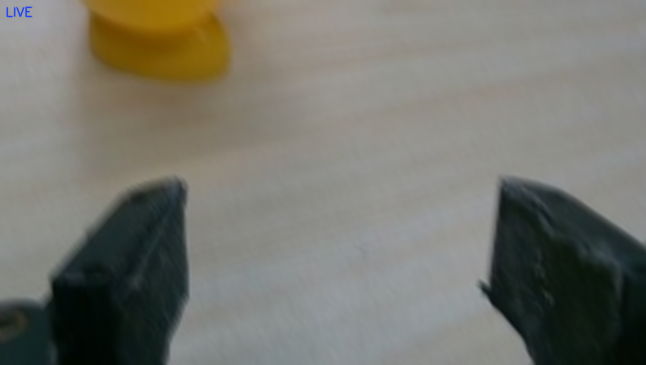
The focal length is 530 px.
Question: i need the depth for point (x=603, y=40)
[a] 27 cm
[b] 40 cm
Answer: a

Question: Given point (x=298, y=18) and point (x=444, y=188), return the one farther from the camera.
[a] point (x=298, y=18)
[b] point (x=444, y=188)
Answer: a

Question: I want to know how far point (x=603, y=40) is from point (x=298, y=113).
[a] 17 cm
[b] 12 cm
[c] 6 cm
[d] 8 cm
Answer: a

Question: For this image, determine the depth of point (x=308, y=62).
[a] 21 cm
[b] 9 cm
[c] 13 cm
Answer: a

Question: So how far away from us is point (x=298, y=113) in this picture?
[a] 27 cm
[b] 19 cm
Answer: b

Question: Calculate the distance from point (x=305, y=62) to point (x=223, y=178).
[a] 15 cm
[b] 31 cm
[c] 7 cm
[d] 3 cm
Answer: c

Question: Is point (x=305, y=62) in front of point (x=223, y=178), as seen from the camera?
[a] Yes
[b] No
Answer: b

